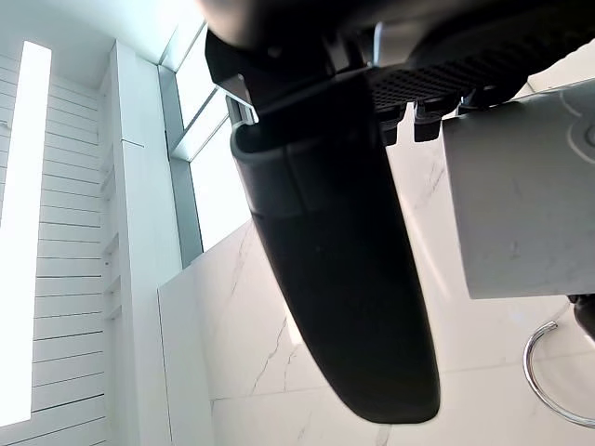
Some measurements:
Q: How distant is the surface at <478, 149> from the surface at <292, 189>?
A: 8.2cm.
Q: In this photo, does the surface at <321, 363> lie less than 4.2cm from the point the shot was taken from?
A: No.
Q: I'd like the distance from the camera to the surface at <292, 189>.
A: 5.0cm.
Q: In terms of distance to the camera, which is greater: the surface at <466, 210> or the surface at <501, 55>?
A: The surface at <466, 210>.
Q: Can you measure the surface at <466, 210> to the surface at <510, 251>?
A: 2.4cm.
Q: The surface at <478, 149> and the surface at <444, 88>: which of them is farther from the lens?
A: The surface at <478, 149>.
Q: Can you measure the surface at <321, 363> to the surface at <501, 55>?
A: 7.4cm.
